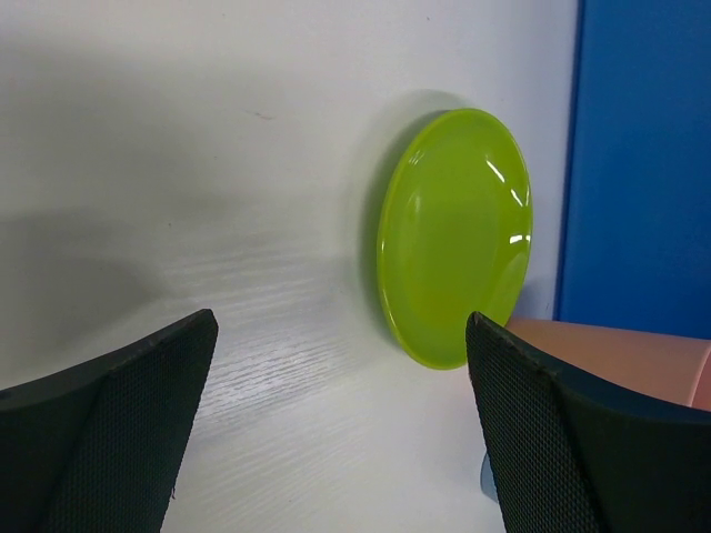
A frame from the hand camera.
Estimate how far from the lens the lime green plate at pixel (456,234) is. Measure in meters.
0.261m
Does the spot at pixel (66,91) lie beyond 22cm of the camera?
nope
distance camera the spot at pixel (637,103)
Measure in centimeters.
31.1cm
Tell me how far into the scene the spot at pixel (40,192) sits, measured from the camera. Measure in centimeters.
12.8cm
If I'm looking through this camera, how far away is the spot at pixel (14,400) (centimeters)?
7.3cm
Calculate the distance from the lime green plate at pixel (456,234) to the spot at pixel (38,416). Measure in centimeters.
22.7cm
